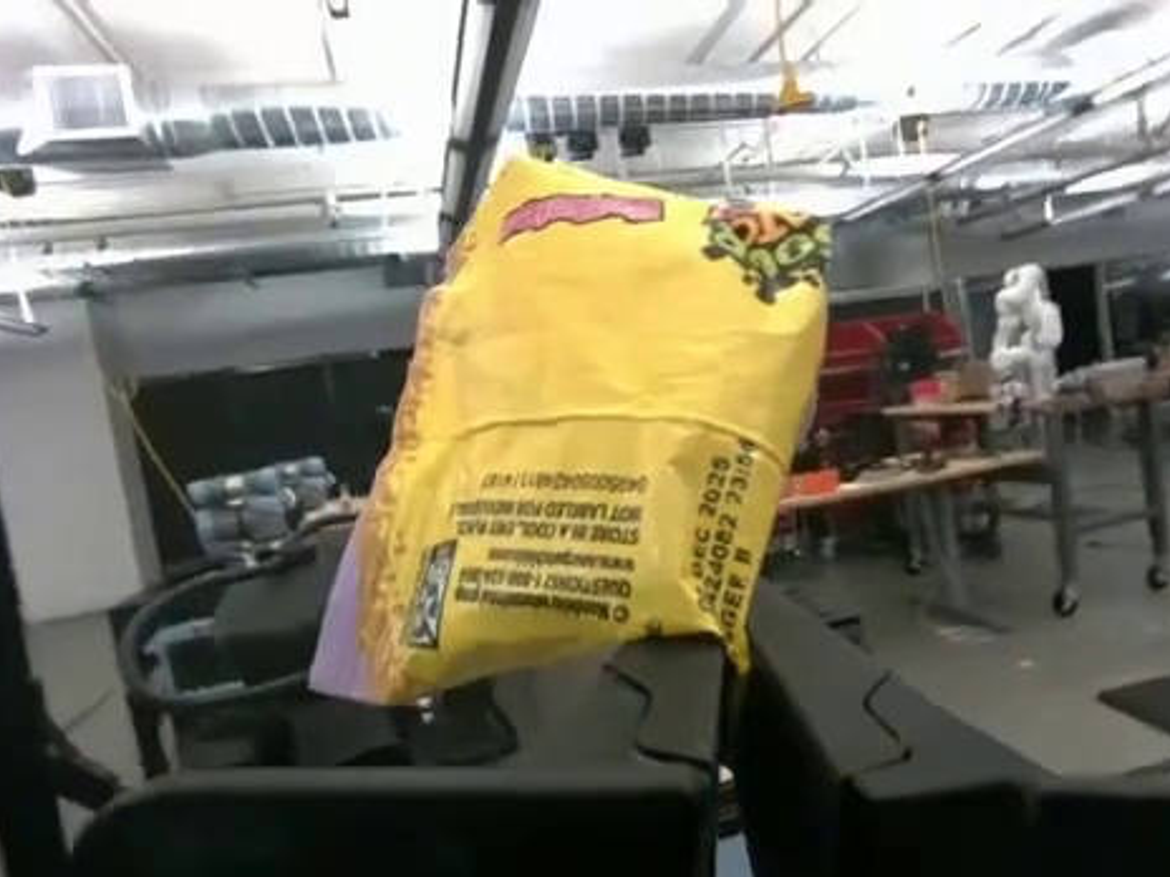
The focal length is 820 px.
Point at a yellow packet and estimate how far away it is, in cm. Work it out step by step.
Location: (568, 517)
Endpoints: (536, 663), (650, 190)
Apparent size = √((650 − 536)² + (663 − 190)²) = 487 px
True size ≈ 5.9 cm
Distance = focal length × true size / apparent size = 820 × 5.9 / 487 = 9.9 cm
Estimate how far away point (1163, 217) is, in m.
4.864
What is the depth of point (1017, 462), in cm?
347.0
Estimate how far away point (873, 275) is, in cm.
493.6
